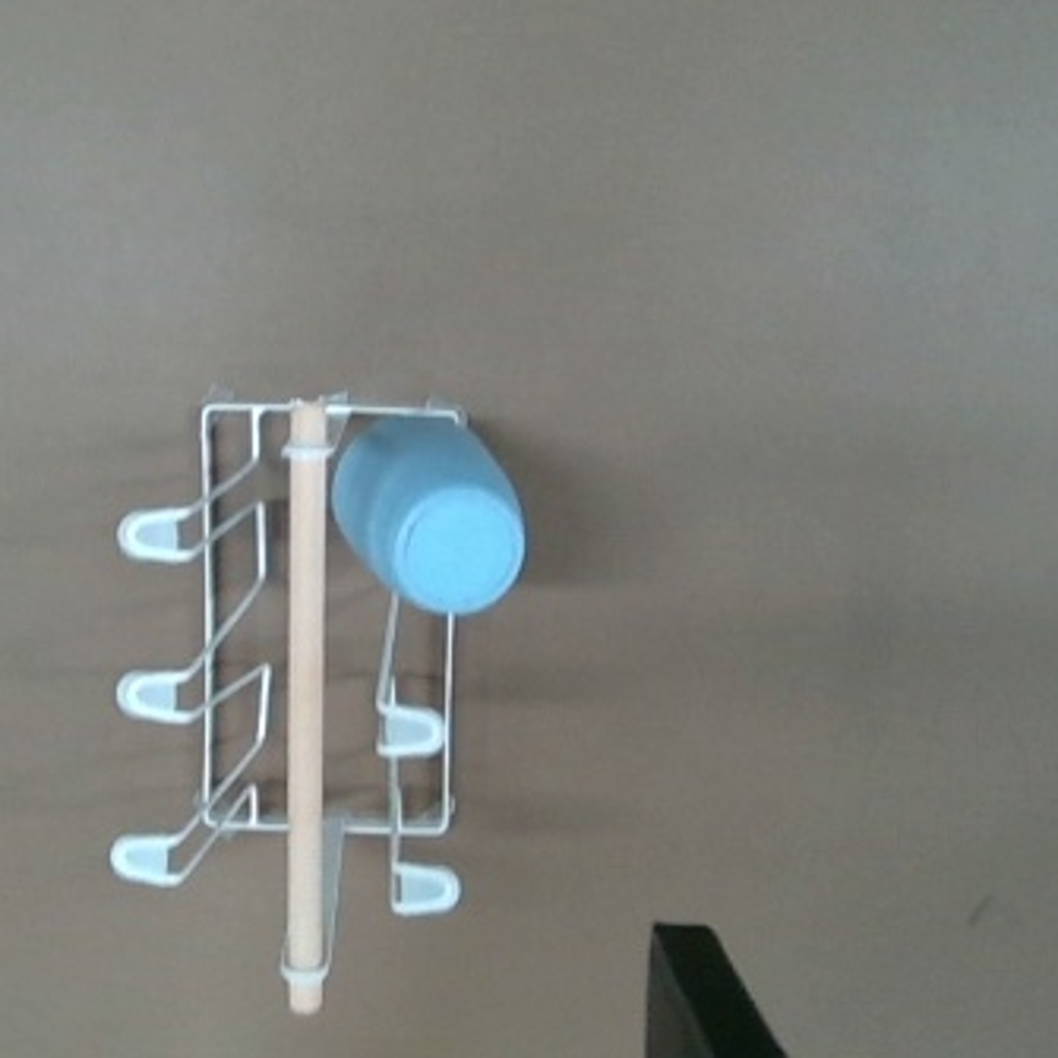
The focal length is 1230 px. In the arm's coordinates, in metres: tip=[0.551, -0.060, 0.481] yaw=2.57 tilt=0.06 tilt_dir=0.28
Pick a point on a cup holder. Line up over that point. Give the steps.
Cup holder: at (301, 715)
Going straight down, the gripper lands at: (373, 571)
Offset right in the image ≈ -0.028 m
Offset up in the image ≈ -0.050 m
Image right, in the arm's axes = (cos(yaw), sin(yaw)) = (cos(2.57), sin(2.57)) = (-0.841, 0.541)
Image up, in the arm's axes = (-sin(yaw), cos(yaw)) = (-0.541, -0.841)
Move = offset right * image right + offset up * image up = -0.028 * (-0.841, 0.541) + (-0.050) * (-0.541, -0.841) = (0.051, 0.027) m
Target = tip + move = (0.551, -0.060) + (0.051, 0.027) = (0.602, -0.033) m
Length of the move = sqrt(0.051^2 + 0.027^2) = 0.058 m
Lined up before the move (within 0.02 m)? 0.058 >= 0.02, so no
